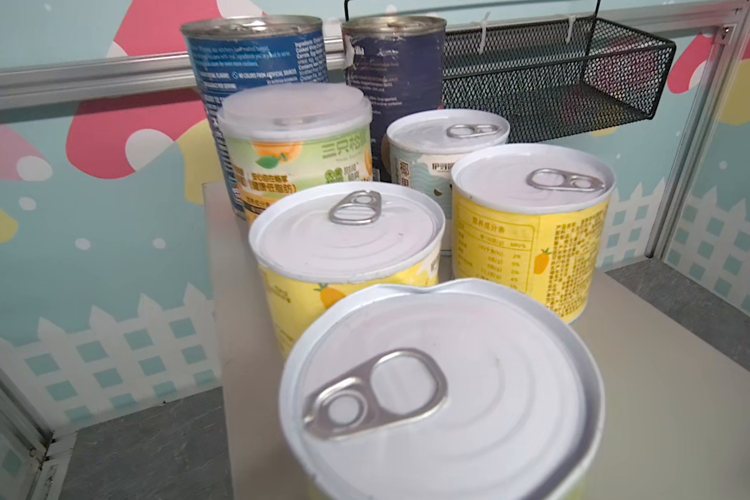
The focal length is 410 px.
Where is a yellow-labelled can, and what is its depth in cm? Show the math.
Location: (533, 193)
Edge pixels: (453, 206), (601, 243)
Span in pixels = √((601 − 453)² + (243 − 206)²) = 153 px
True span ≈ 6.8 cm
Distance from the camera = focal length × true span ÷ span in pixels = 410 × 6.8 ÷ 153 = 18.2 cm
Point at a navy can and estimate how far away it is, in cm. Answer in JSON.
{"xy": [244, 50], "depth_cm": 23.1}
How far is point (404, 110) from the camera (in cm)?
28.6
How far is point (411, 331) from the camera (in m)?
0.111
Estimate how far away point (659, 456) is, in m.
0.149
